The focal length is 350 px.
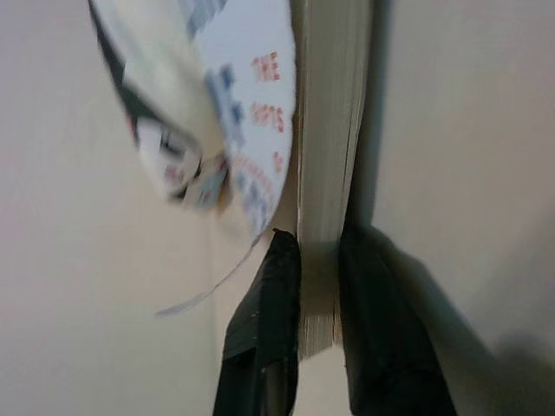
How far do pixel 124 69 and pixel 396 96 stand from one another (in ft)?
0.707

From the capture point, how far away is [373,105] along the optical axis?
0.272 feet

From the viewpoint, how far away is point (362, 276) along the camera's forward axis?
78 millimetres

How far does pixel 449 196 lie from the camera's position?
71 millimetres

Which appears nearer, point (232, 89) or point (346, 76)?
point (346, 76)

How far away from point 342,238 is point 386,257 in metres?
0.013

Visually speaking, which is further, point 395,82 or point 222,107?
point 222,107

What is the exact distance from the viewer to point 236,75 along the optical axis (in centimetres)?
12.6

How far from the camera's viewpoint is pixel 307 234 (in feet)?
0.294

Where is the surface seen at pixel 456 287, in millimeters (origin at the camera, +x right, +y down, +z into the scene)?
(36, 16, 73)

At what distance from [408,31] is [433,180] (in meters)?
0.030

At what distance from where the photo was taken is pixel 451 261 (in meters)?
0.074

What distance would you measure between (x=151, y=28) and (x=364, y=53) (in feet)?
0.597

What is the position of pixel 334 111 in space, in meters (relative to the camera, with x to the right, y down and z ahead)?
(0.012, -0.022, 0.079)

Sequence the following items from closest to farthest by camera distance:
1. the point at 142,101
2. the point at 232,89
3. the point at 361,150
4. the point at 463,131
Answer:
the point at 463,131 → the point at 361,150 → the point at 232,89 → the point at 142,101

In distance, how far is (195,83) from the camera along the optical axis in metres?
0.228

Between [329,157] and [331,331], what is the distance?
0.178 ft

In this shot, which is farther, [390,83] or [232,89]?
[232,89]

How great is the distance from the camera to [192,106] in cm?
24.2

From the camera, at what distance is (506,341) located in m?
0.066

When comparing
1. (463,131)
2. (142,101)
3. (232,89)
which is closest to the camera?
(463,131)

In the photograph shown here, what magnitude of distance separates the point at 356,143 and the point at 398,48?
0.022 meters

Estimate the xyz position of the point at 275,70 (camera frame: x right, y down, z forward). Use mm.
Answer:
(-2, -33, 84)
